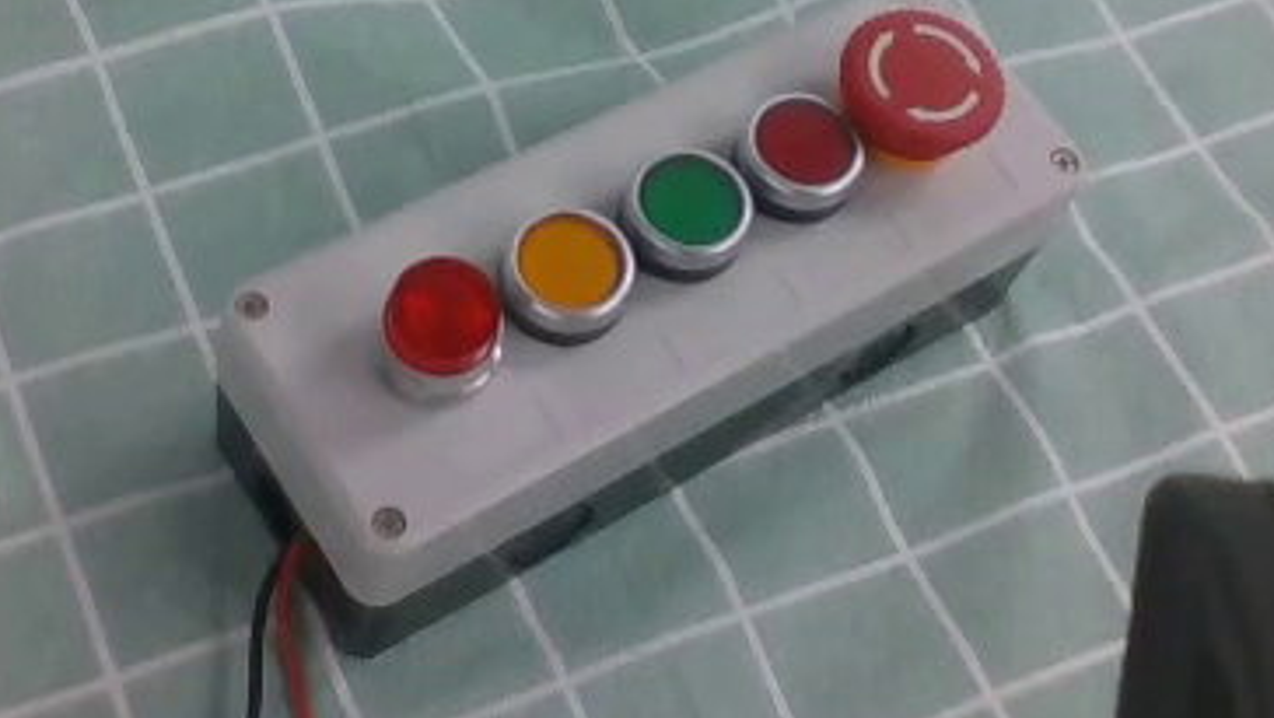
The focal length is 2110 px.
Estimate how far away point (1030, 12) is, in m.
0.614
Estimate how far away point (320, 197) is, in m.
0.550
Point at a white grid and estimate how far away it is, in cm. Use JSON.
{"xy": [915, 555], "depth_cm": 51.9}
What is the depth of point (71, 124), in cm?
55.2
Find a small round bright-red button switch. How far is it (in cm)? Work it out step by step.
Location: (922, 82)
Edges: (848, 117), (989, 46)
Size in the image = √((989 - 848)² + (117 - 46)²) = 158 px
Real size ≈ 3.9 cm
Depth = focal length · real size / size in the image = 2110 · 3.9 / 158 = 52.1 cm
